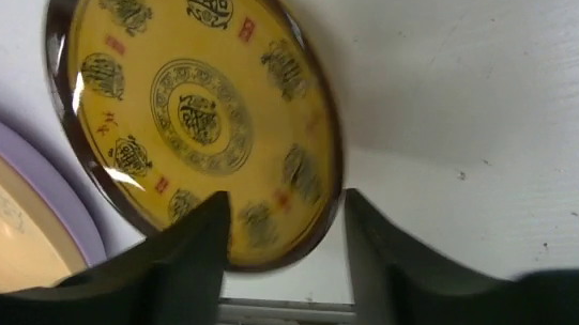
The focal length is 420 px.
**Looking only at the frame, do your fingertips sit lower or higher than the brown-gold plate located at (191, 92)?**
The fingertips are lower in the frame.

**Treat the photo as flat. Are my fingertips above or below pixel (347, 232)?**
In the photo, the fingertips are above pixel (347, 232).

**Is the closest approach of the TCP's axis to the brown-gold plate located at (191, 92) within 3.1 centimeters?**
no

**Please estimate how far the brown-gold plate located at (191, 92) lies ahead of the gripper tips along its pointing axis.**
Roughly 4.9 centimeters ahead of the tips.

